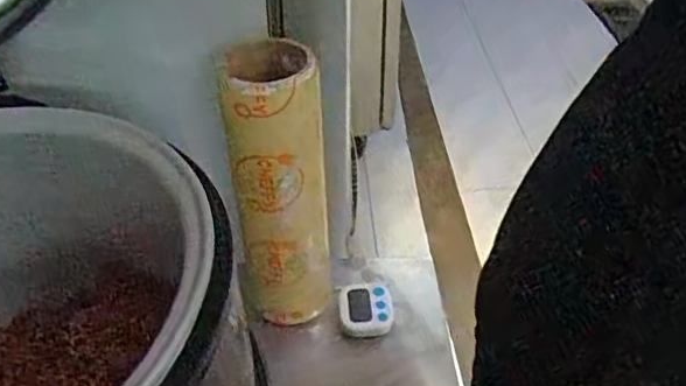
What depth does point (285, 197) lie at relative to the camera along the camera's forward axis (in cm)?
62.8

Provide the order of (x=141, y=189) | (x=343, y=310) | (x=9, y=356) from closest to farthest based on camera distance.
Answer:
(x=141, y=189) < (x=9, y=356) < (x=343, y=310)

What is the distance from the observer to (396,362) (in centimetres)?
70.9

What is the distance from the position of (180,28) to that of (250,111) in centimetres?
11.0

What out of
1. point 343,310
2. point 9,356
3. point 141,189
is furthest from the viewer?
point 343,310

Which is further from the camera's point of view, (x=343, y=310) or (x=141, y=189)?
(x=343, y=310)

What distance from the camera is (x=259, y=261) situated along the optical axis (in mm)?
695

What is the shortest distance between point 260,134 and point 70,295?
0.794ft

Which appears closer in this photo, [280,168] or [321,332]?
[280,168]

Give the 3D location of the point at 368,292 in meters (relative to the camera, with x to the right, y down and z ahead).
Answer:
(0.029, 0.115, 0.763)

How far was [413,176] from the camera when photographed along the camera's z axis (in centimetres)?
213.5

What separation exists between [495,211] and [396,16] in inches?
33.69

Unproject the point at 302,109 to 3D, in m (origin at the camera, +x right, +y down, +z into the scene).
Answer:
(-0.035, -0.074, 0.577)

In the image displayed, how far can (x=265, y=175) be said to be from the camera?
2.013 feet

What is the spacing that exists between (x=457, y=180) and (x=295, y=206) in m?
1.580

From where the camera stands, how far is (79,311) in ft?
2.033

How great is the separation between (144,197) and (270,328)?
25.3cm

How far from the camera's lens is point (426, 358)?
2.352 feet

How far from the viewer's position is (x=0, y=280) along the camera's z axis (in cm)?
58.3

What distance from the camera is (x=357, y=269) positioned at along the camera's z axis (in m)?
0.829

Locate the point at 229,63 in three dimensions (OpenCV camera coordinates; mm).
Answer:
(-107, -122, 616)

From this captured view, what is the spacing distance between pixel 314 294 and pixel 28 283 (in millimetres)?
302

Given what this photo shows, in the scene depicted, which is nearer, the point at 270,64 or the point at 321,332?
the point at 270,64
